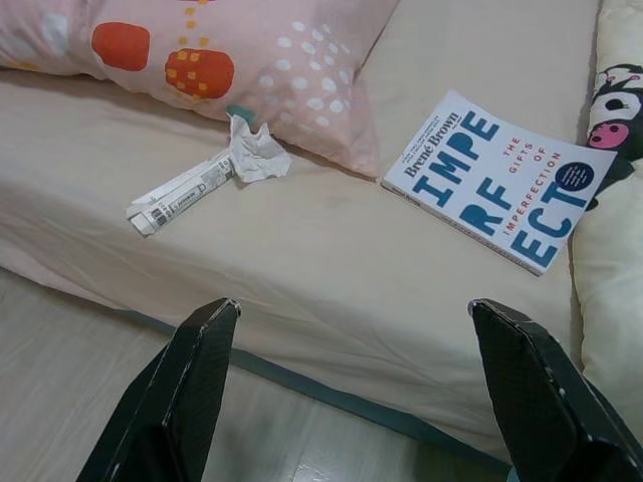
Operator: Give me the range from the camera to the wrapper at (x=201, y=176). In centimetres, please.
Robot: Around 44.8 centimetres.
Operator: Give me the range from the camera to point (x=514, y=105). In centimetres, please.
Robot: Around 57.1 centimetres.
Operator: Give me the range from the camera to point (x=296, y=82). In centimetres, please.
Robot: Around 43.2 centimetres.
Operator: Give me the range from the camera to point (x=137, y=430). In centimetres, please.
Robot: Around 6.5 centimetres.
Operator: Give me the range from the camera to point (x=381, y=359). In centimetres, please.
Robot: Around 41.9 centimetres.
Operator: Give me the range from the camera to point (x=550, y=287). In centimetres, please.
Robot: Around 42.3 centimetres.
